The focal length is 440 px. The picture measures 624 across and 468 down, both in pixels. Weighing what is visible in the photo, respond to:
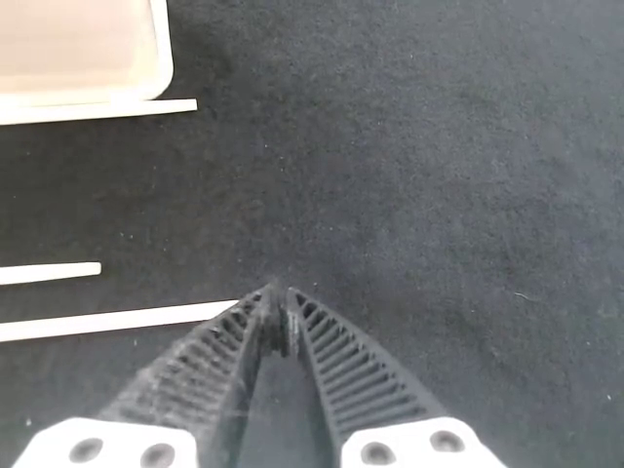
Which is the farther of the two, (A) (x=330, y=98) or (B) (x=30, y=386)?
(A) (x=330, y=98)

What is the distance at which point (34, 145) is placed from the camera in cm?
17.4

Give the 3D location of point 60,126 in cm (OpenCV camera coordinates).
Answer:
(-9.8, -4.1, 17.8)

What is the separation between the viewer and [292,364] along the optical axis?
0.509 feet

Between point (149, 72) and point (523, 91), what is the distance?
16.5cm

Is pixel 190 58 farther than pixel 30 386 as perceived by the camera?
Yes

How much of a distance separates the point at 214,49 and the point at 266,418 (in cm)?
15.3

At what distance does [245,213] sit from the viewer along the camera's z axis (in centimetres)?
17.2

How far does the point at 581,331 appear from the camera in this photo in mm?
171

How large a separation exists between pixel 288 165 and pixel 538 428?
135 millimetres

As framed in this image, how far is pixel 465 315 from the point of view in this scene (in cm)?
16.9

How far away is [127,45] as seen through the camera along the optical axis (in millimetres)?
180

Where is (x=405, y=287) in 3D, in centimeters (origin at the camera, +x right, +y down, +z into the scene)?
(3.8, 2.3, 17.0)

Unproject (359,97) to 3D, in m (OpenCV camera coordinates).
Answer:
(0.023, -0.057, 0.194)

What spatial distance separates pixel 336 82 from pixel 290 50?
0.03m

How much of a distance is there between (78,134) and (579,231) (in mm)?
207

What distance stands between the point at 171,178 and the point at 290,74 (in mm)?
70

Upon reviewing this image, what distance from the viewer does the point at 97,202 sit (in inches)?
6.61

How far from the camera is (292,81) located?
0.20m

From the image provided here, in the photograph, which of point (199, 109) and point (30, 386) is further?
point (199, 109)

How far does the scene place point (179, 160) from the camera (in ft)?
0.58
